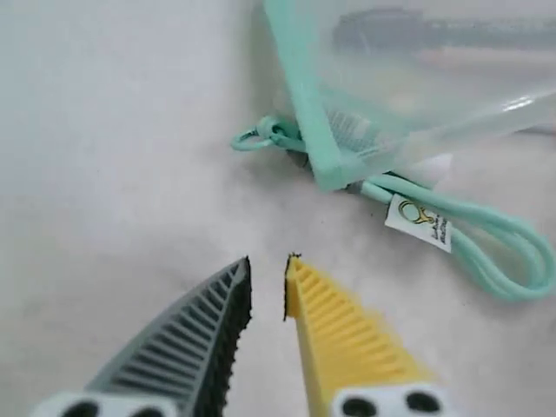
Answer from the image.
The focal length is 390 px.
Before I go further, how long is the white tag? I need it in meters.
around 0.031 m

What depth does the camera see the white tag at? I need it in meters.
around 0.173 m

